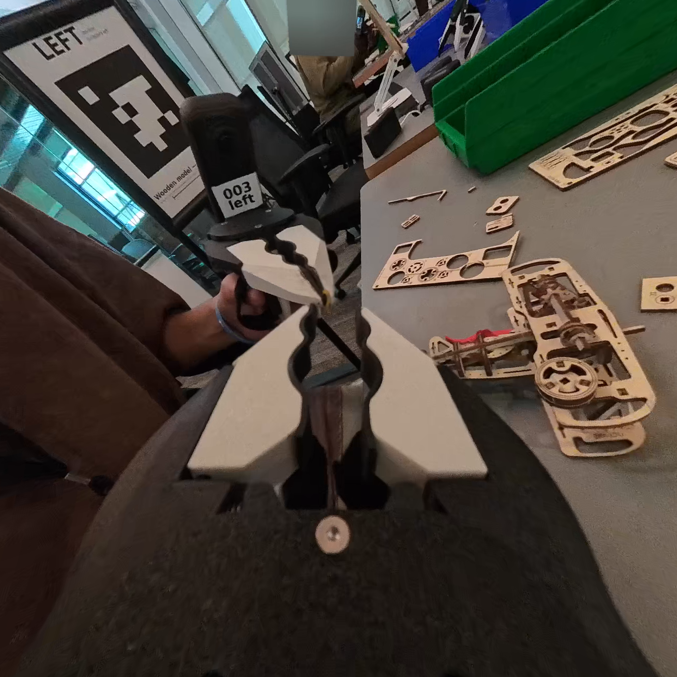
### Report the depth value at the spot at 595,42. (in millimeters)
Around 305 millimeters.

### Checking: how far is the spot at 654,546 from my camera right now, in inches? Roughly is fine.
Around 5 inches.

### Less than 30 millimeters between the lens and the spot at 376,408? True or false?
False.

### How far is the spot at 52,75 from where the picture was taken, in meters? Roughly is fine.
Around 0.42 meters.

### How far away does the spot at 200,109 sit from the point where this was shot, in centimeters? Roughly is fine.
Around 19 centimeters.

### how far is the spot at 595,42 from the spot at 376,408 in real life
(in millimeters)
Around 486 millimeters.

